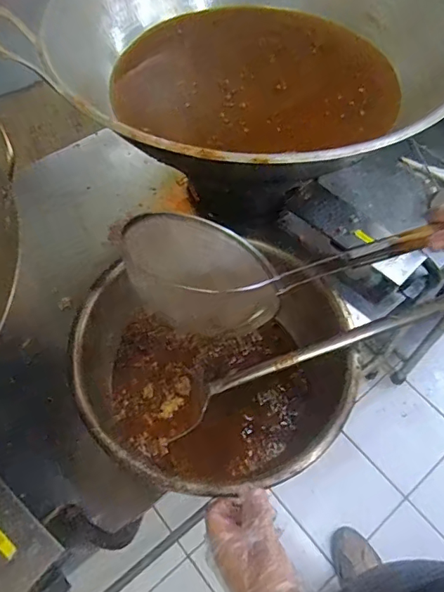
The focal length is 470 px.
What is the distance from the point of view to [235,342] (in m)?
0.750

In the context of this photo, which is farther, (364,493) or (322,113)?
(364,493)

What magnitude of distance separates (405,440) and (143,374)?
1.137 m

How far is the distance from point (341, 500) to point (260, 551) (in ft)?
3.475

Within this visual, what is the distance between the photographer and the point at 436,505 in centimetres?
143.4

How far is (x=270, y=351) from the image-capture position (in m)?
0.751

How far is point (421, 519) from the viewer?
55.57 inches

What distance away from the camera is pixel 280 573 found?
18.23 inches

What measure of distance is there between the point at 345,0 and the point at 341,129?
0.321m

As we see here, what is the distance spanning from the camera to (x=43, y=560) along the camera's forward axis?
0.557 meters

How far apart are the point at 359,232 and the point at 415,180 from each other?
0.872 feet

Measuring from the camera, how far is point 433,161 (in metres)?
1.034

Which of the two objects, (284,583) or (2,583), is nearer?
(284,583)

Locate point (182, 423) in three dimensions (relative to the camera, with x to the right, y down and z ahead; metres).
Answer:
(-0.057, 0.185, 0.686)

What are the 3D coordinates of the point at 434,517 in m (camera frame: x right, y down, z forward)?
(0.634, 0.662, 1.414)

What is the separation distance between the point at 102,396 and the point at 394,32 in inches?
30.96

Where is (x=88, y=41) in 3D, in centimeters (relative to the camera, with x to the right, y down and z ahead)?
(-21.7, -41.5, 77.3)

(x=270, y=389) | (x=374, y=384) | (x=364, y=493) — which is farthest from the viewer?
(x=374, y=384)

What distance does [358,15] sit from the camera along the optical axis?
2.818ft

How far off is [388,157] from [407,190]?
0.101 m

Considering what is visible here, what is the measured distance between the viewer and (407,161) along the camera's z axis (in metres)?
0.993

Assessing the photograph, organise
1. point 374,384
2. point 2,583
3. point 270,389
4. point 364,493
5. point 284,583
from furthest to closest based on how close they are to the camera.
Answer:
1. point 374,384
2. point 364,493
3. point 270,389
4. point 2,583
5. point 284,583

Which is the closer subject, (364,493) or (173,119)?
(173,119)
